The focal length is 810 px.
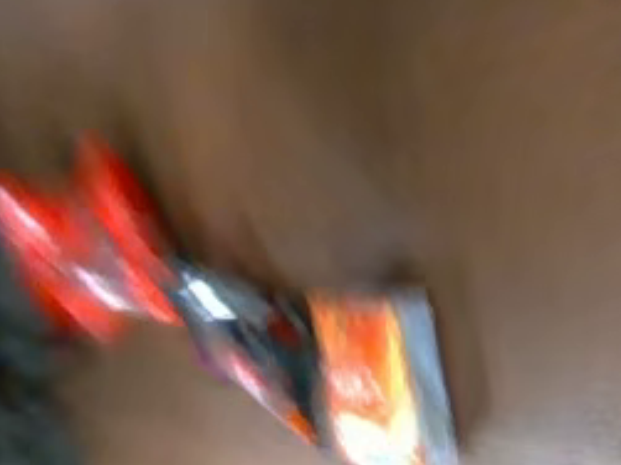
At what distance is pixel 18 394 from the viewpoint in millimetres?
598

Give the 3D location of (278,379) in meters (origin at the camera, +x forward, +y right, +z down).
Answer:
(0.422, -0.016, 0.077)

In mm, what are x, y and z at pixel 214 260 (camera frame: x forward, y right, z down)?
(492, -56, 17)

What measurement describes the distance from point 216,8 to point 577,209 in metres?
0.23

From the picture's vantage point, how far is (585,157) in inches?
10.16

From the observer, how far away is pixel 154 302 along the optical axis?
0.49 meters

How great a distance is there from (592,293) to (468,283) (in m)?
0.06

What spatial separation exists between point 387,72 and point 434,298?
95 mm

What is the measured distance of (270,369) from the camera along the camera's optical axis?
0.42m

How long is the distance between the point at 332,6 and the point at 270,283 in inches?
6.32

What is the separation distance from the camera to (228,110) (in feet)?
1.43

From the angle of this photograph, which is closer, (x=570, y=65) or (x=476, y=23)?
(x=570, y=65)

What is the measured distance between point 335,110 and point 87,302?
27.0 centimetres

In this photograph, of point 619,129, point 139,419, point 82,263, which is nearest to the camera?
point 619,129

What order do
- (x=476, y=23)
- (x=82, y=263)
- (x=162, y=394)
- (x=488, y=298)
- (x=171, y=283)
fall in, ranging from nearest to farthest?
(x=476, y=23)
(x=488, y=298)
(x=171, y=283)
(x=82, y=263)
(x=162, y=394)

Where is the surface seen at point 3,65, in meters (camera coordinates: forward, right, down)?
(0.719, -0.255, -0.140)

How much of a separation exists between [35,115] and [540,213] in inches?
20.09

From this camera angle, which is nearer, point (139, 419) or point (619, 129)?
point (619, 129)

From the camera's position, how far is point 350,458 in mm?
381

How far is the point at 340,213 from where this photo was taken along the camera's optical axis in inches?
14.86

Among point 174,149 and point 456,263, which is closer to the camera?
point 456,263

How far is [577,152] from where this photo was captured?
0.26 metres

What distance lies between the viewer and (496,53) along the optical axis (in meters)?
0.28
